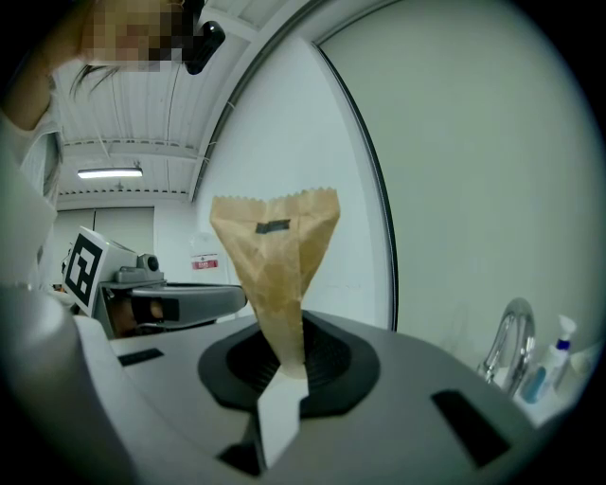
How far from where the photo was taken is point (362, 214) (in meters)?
0.323

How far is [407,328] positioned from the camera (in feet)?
1.142

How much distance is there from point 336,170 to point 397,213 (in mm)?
223

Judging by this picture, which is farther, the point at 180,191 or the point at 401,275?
the point at 180,191

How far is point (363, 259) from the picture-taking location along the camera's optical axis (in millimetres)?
327

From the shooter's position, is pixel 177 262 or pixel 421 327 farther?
pixel 177 262

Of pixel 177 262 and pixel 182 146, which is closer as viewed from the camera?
pixel 182 146

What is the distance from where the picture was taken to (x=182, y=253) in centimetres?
266.4

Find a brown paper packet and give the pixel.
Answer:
(275,256)

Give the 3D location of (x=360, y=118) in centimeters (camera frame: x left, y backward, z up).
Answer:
(-22.6, -43.2, 47.4)

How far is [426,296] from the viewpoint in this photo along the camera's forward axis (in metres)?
0.319

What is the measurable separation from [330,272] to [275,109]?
80.7cm

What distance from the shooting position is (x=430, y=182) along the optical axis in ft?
0.999

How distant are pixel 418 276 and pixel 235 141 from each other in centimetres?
139.7

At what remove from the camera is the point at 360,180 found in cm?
32.0

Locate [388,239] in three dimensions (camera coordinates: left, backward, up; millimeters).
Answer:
(-281, -422, 6)

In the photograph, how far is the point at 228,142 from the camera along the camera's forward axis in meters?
1.084

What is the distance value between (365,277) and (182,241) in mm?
3743
